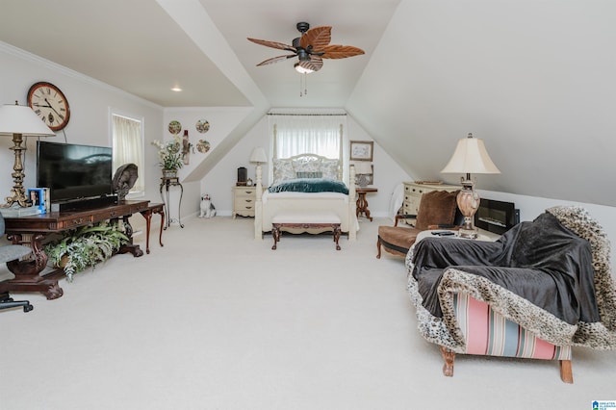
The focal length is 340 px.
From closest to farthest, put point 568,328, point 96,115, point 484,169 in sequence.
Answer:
point 568,328, point 484,169, point 96,115

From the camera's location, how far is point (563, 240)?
1835mm

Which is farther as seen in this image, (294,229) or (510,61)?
(294,229)

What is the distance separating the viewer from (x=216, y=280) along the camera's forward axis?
3.29m

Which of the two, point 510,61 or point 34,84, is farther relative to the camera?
point 34,84

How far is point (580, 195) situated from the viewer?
9.43 feet

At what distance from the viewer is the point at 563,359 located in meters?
1.75

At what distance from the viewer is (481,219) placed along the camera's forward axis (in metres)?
4.28

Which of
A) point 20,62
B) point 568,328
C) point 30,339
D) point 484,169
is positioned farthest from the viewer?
point 20,62

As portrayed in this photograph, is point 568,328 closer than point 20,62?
Yes

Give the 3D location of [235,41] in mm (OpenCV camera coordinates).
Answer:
(-812, -1824, 3838)

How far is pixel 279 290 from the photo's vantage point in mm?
3037

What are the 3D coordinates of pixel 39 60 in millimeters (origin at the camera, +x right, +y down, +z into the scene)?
(-2757, -1490, 3531)

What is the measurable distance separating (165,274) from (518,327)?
305 cm

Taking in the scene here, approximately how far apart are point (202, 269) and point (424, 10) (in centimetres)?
316

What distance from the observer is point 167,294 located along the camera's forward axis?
2902 millimetres

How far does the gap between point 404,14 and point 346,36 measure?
817mm

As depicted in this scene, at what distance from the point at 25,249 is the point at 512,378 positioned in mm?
3350

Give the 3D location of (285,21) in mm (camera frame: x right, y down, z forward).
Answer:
(-218, -1764, 3303)

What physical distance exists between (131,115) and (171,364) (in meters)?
4.56

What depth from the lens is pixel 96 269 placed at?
363 centimetres

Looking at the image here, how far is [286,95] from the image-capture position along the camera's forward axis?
643 cm

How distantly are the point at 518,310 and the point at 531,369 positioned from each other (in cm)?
49
